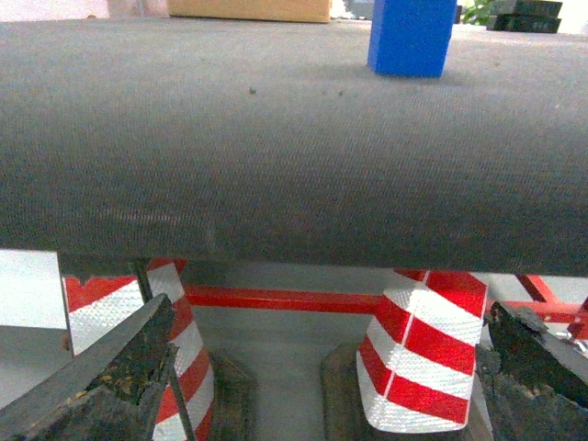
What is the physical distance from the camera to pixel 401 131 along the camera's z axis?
159mm

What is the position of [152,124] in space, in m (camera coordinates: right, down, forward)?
(-0.064, -0.045, 0.158)

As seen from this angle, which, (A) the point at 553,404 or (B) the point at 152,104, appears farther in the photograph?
(B) the point at 152,104

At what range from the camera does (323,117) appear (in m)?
0.163

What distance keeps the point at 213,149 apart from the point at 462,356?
0.648 metres

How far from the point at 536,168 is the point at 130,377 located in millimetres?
169

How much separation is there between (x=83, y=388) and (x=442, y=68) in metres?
0.244

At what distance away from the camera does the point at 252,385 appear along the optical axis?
0.936m

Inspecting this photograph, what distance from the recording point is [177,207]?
5.96 inches

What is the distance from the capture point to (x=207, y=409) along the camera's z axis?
27.86 inches

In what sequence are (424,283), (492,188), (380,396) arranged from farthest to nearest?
(380,396) > (424,283) > (492,188)

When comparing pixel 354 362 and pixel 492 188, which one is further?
pixel 354 362

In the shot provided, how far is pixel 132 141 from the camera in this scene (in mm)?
154

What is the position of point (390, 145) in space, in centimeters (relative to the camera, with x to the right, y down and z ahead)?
(3.6, -3.5, 15.3)

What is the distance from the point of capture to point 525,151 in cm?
16.3

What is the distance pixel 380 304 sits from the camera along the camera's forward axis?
76.9 cm

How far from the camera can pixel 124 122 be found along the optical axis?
0.518 ft

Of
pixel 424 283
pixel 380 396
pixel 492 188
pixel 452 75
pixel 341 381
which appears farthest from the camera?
pixel 341 381

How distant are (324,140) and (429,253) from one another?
0.065m

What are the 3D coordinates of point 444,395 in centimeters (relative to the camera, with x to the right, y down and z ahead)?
(26.5, 31.2, 69.3)

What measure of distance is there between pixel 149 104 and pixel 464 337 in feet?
2.075

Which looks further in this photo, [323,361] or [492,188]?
[323,361]

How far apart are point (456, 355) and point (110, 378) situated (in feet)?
2.247
